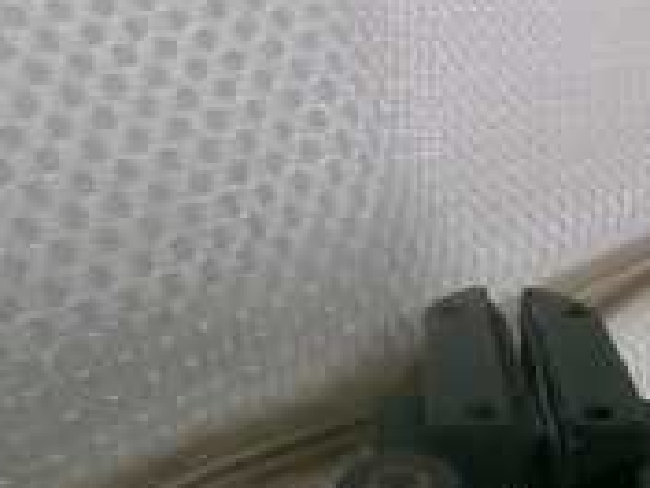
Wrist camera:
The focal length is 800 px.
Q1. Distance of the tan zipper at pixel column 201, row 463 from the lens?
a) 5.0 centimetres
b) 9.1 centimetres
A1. b

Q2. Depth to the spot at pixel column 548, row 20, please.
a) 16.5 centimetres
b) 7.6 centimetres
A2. a

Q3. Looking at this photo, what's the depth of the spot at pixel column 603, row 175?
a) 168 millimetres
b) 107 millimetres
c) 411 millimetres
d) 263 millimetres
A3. a

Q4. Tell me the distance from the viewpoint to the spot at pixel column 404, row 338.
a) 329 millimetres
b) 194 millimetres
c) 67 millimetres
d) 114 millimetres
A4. d

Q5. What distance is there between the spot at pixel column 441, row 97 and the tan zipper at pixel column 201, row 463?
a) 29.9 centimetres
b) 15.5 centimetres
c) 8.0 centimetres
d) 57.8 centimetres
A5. c

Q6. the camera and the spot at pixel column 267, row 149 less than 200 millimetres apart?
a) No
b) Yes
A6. b

